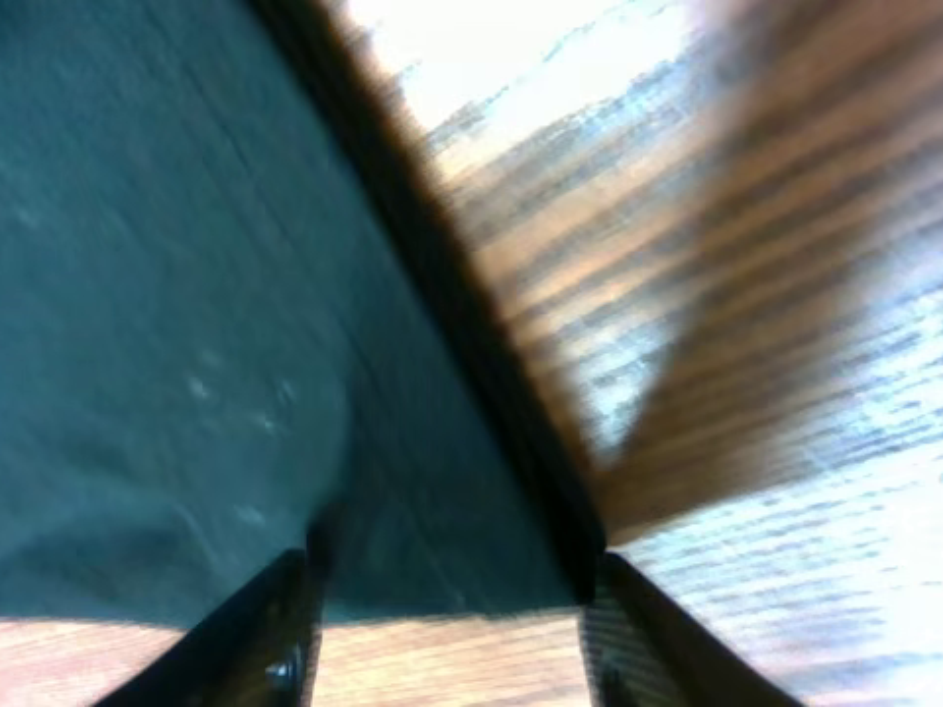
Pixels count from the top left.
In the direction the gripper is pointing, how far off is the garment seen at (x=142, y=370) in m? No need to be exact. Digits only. 0.02
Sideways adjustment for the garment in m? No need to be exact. 0.05 left
